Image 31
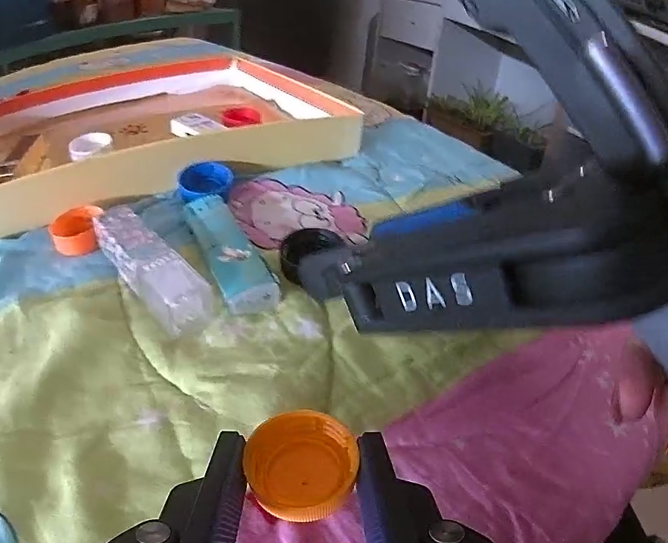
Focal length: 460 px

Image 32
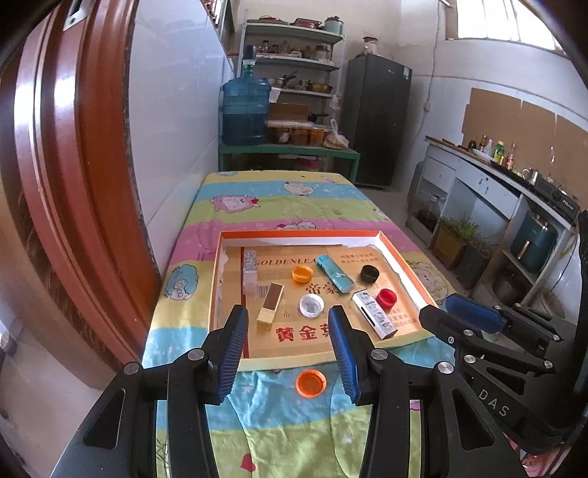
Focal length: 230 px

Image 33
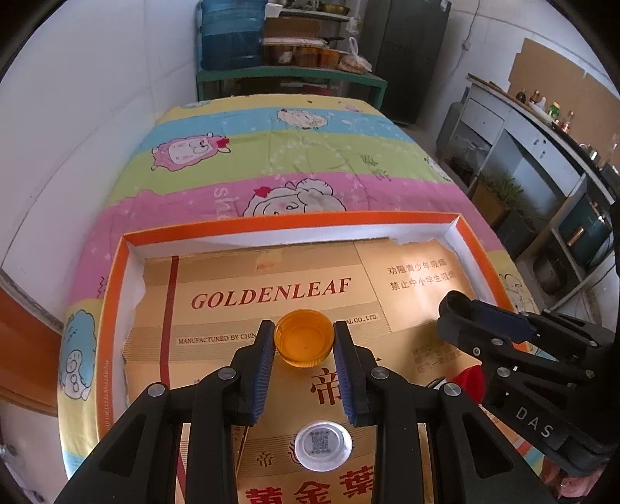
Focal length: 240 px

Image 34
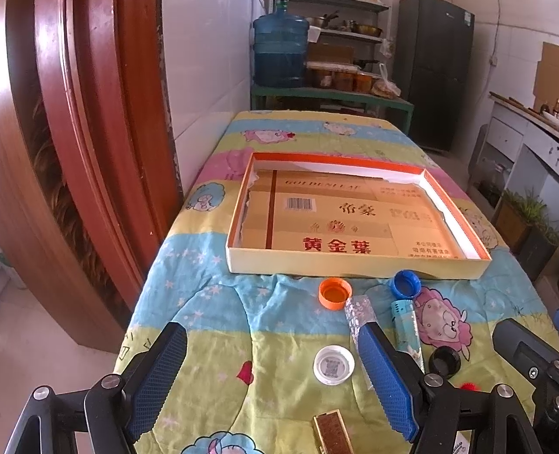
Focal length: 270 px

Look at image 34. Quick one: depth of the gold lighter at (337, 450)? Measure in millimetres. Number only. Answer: 123
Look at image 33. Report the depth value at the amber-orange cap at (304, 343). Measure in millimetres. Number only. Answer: 113
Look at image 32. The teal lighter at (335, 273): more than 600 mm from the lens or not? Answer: no
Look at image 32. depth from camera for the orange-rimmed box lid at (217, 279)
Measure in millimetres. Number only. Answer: 295
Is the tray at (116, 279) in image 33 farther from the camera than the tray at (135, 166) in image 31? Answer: no
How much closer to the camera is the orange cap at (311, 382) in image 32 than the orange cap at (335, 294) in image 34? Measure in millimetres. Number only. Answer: 33
